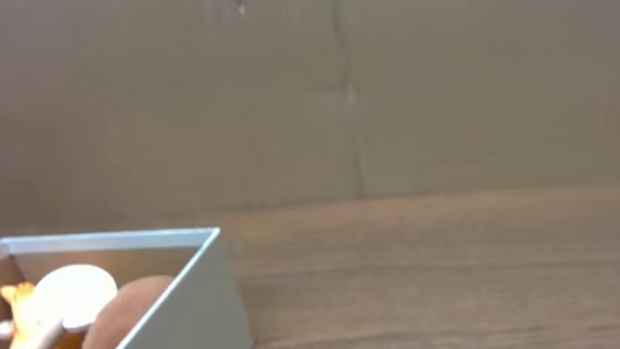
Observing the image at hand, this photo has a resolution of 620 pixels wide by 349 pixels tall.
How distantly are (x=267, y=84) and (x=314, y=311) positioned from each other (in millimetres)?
277

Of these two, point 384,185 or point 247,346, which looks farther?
point 384,185

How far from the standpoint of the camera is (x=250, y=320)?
0.45m

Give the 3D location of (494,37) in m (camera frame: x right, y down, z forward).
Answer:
(0.189, -0.140, 0.538)

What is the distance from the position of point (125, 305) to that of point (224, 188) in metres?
0.35

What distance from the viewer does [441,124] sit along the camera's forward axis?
585 mm

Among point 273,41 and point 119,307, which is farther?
point 273,41

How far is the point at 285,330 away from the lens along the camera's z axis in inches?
16.93

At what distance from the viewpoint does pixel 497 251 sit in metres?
0.48

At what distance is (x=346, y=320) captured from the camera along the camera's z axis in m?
0.42

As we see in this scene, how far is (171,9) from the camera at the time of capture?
1.983ft

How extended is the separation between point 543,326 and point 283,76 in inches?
14.91

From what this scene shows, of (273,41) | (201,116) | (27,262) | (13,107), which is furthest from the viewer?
(13,107)

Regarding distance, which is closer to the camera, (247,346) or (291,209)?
(247,346)

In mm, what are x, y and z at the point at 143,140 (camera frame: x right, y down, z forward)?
(-197, -39, 675)

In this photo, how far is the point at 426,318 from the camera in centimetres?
40.6

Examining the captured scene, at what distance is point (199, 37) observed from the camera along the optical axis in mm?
609

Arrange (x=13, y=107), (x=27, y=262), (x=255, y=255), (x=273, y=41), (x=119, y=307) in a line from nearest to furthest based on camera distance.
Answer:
(x=119, y=307) < (x=27, y=262) < (x=255, y=255) < (x=273, y=41) < (x=13, y=107)

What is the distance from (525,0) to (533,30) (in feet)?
0.10

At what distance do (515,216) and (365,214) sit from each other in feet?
0.54

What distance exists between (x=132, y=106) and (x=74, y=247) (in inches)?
10.67

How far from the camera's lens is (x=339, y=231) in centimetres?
57.3

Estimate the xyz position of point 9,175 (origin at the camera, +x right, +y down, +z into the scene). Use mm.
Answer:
(-386, 3, 738)
